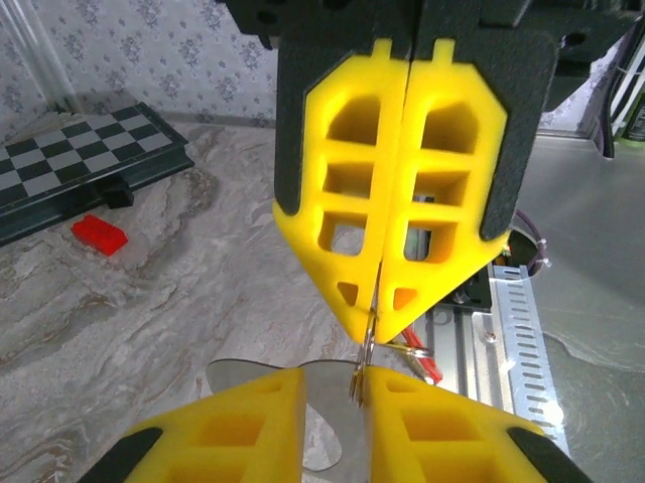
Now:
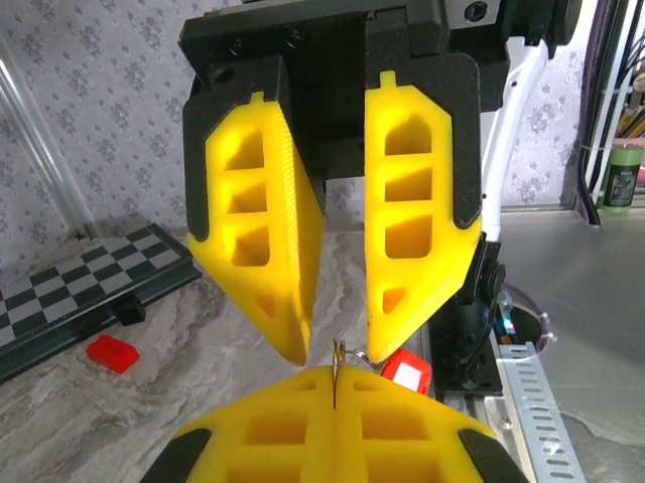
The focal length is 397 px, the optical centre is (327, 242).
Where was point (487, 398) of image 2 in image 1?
[475, 314]
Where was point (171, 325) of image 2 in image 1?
[161, 212]
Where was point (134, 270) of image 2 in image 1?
[121, 151]
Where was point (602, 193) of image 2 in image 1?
[623, 124]
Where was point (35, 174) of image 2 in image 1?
[3, 28]
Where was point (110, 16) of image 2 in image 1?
out of view
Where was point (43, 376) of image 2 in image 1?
[27, 251]
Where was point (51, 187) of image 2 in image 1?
[24, 48]
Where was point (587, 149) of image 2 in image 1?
[622, 72]
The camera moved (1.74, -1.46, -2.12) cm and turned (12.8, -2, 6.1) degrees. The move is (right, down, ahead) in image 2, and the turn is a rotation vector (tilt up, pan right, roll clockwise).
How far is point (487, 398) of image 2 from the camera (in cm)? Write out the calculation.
Same point in image 1: (475, 314)
Lens distortion: small
Corrected for the turn = (475, 314) rotated by (-12.8, 2, -6.1) degrees = (514, 394)
Shift in x = 514 − 487 = 27 px
Pixels from centre = 514 − 327 = 187 px
Depth = (focal length × move right − pixels from centre × move ahead) ÷ shift = (397 × 1.74 − 187 × (-2.12)) ÷ 27 = (690.78 − (-396.44)) ÷ 27 = 1087.22 ÷ 27 = 40.3 cm
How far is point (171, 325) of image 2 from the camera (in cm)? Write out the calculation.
Same point in image 1: (161, 212)
Lens distortion: small
Corrected for the turn = (161, 212) rotated by (-12.8, 2, -6.1) degrees = (178, 318)
Shift in x = 178 − 171 = 7 px, too small to triangulate
Depth ≈ 56.5 cm
